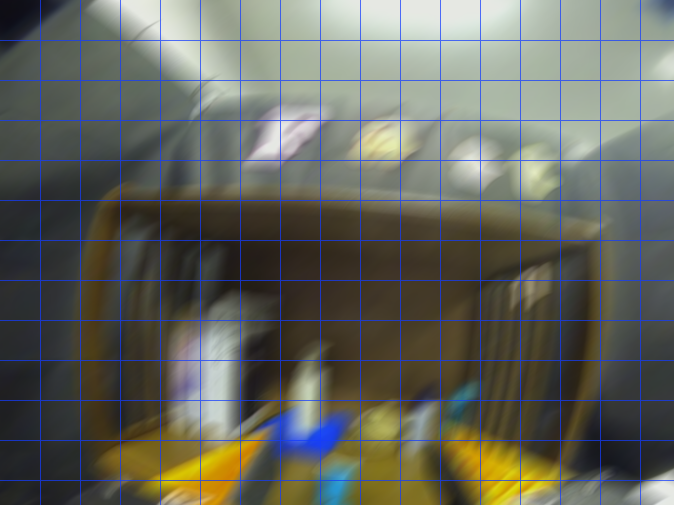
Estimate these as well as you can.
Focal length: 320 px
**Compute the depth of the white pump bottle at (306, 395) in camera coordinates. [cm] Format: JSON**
{"value_cm": 45.6}

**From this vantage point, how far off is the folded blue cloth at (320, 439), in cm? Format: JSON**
{"value_cm": 41.3}

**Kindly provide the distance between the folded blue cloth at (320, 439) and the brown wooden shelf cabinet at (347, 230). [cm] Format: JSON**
{"value_cm": 36.7}

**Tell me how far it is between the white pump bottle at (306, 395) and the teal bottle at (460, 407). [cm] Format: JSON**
{"value_cm": 26.0}

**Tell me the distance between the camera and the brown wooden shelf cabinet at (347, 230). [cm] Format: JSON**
{"value_cm": 36.2}

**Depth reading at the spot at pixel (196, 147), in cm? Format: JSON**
{"value_cm": 119.1}

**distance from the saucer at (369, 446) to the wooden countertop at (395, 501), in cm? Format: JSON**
{"value_cm": 15.2}

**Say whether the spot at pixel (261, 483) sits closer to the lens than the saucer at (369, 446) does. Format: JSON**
{"value": true}

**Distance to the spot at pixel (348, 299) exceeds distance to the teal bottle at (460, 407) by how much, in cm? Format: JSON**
{"value_cm": 15.8}

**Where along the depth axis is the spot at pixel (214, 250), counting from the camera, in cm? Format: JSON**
{"value_cm": 56.2}

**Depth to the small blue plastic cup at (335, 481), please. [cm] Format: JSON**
{"value_cm": 26.4}

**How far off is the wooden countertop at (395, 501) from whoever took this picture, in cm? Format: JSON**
{"value_cm": 26.0}

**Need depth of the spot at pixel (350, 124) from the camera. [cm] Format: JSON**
{"value_cm": 119.4}

